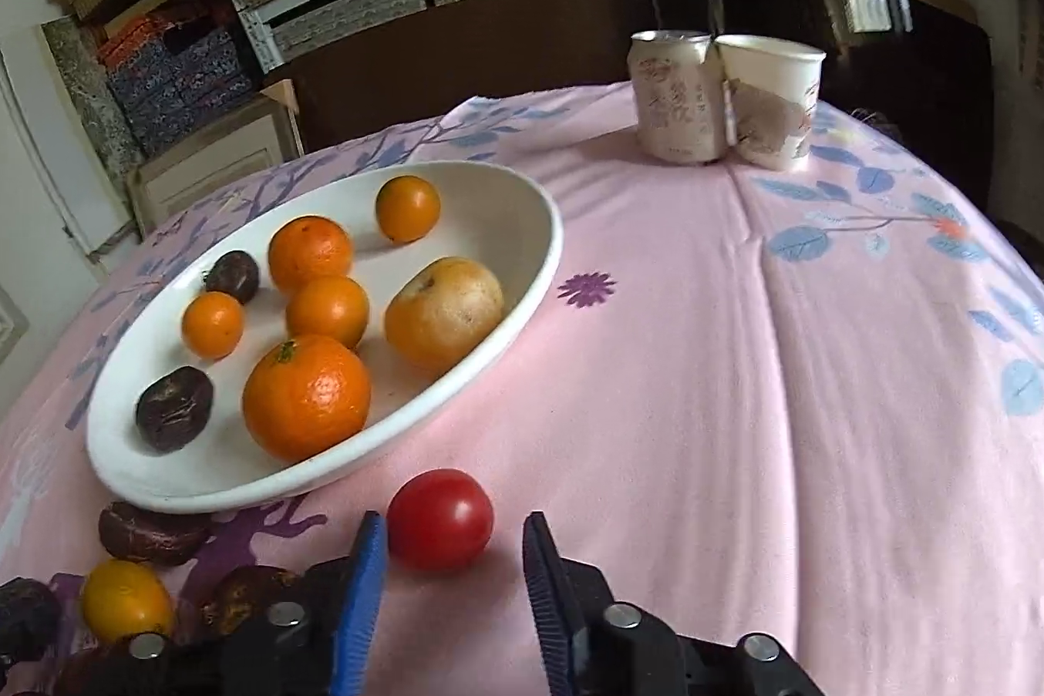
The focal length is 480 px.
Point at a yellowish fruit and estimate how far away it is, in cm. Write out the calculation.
Position in the image: (451, 303)
Edge pixels: (401, 354), (487, 268)
Span in the image = √((487 − 401)² + (354 − 268)²) = 122 px
Real span ≈ 4.2 cm
Distance = focal length × real span ÷ span in the image = 480 × 4.2 ÷ 122 = 16.5 cm
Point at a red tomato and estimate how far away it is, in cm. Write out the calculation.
Position in the image: (442, 515)
Edge pixels: (440, 469), (440, 569)
Span in the image = 569 − 469 = 100 px
Real span ≈ 2.7 cm
Distance = focal length × real span ÷ span in the image = 480 × 2.7 ÷ 100 = 13.0 cm
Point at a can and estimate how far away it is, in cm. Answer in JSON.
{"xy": [674, 66], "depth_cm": 21.0}
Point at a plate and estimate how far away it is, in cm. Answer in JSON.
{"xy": [498, 220], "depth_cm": 22.7}
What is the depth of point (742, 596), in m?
0.100
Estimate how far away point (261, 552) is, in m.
0.154
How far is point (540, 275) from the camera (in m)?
0.156
